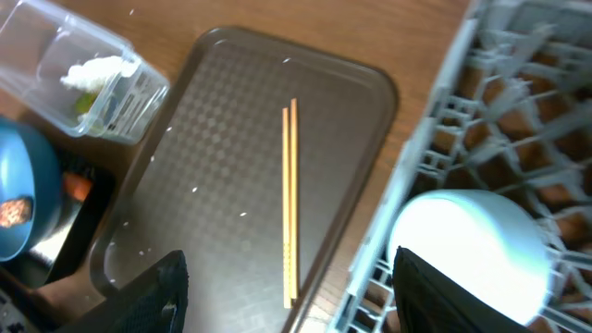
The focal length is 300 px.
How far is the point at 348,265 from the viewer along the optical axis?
33.6 centimetres

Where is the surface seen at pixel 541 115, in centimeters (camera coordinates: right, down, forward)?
(25.9, -5.2, 31.0)

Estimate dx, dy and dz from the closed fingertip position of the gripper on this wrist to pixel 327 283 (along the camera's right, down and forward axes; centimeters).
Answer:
(3.9, 9.9, 24.3)

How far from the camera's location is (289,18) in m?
0.421

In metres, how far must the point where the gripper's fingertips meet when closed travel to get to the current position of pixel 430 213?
0.186

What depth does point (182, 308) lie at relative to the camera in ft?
0.318

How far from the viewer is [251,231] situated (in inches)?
14.65

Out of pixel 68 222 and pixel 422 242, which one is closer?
pixel 422 242

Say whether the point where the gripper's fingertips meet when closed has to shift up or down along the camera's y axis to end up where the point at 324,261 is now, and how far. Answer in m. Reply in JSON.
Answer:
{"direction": "down", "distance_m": 0.075}

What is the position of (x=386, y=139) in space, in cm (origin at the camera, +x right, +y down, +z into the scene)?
(10.9, -3.0, 35.2)

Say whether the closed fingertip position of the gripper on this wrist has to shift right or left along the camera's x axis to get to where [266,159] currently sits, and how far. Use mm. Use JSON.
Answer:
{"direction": "left", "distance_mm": 33}

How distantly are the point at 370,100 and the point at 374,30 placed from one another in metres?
0.096

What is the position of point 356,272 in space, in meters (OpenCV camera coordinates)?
(0.051, 0.087, 0.241)

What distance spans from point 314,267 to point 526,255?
20.2cm

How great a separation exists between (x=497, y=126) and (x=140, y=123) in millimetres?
450

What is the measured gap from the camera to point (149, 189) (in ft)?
1.391

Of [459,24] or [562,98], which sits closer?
[562,98]

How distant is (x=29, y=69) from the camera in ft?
1.777

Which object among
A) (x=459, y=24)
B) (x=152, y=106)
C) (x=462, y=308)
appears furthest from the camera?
(x=152, y=106)

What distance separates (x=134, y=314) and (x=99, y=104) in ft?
1.187

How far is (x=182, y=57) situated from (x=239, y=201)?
0.799ft

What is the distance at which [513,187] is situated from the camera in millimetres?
296

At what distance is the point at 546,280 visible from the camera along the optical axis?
206 mm

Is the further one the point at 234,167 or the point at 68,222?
the point at 68,222

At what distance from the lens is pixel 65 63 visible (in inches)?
20.42

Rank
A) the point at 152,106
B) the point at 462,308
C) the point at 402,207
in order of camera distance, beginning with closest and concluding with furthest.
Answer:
the point at 462,308, the point at 402,207, the point at 152,106
